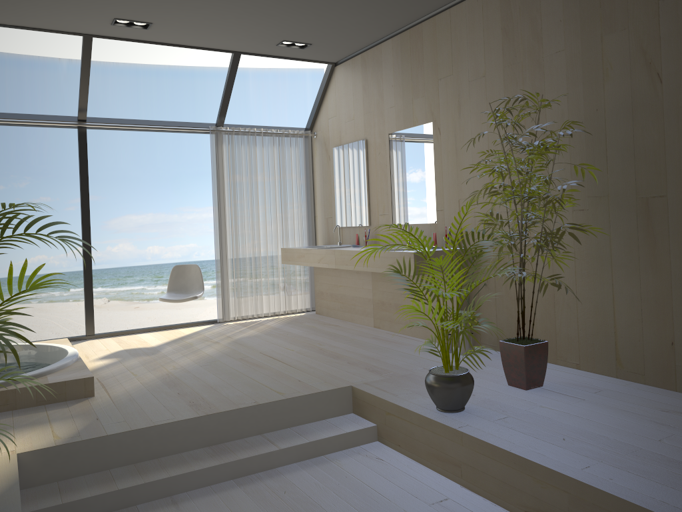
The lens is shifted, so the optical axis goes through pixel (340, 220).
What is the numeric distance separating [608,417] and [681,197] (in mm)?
1263

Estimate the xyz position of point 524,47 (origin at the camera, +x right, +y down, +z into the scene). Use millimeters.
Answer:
(1285, -1215, 4129)

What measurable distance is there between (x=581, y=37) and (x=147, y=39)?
12.1 feet

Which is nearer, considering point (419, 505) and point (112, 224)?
point (419, 505)

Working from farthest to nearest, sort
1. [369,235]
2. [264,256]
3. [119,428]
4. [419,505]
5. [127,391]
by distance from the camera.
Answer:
[264,256]
[369,235]
[127,391]
[119,428]
[419,505]

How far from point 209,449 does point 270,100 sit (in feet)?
47.4

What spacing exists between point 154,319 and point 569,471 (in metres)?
14.8

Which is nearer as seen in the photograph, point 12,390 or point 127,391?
point 12,390

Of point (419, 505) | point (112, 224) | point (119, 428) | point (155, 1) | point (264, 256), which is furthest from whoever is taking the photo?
point (112, 224)

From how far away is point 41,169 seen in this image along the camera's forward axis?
14723 millimetres

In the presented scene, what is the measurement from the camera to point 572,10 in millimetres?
3779

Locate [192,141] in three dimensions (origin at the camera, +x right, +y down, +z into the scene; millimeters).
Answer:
(-4079, -2189, 16228)

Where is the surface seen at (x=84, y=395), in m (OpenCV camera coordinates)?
(-1.59, 1.08, 3.65)

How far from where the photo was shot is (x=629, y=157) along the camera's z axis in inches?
137

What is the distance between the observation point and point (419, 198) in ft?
17.1

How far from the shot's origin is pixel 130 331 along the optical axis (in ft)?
19.3

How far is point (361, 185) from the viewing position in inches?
236

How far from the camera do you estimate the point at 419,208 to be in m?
5.23

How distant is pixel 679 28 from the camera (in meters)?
3.19

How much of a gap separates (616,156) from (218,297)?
13.7 ft

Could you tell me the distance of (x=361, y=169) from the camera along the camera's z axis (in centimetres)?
597

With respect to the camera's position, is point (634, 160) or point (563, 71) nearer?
point (634, 160)

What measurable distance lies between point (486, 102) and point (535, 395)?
7.20 feet
